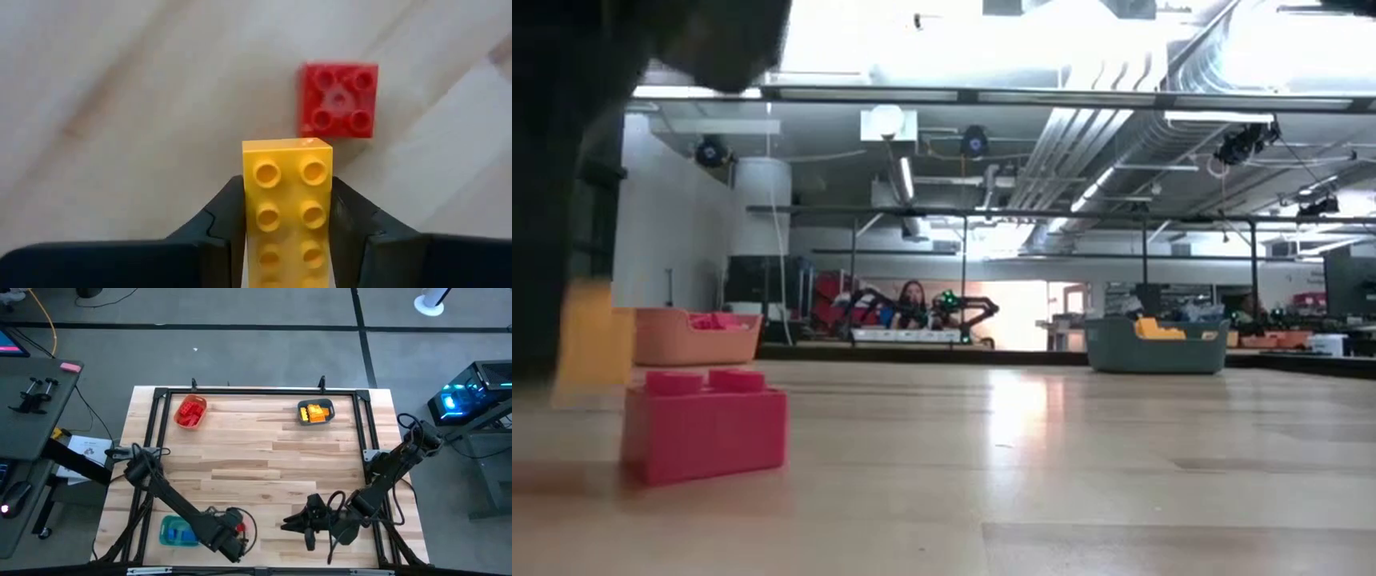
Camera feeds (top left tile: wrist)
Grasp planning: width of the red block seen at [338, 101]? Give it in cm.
3.2 cm.
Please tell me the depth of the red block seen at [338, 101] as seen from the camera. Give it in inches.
4.3 in.
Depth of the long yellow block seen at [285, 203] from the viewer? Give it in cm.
9.1 cm.
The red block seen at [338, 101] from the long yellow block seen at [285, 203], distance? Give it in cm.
5.0 cm.
